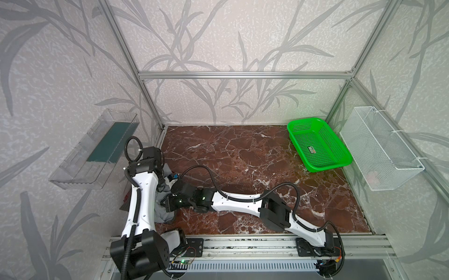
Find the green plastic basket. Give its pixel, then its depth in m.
(317, 147), 1.115 m
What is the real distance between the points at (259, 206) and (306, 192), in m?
0.497
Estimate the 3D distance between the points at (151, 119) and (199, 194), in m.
0.757
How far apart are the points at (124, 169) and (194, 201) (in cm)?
25.4
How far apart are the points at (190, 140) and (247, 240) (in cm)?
69.7
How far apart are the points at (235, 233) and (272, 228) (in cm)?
29.7
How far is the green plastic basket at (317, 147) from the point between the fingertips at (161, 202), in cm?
95.6
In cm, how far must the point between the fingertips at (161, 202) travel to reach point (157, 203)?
1.8
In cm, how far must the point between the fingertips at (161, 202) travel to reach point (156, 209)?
3.1
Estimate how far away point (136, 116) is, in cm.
77.5
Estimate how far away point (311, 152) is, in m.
1.089
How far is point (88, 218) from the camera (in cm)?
67.4
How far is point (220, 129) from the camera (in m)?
1.232
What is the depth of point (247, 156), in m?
1.084
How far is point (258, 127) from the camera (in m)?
1.243
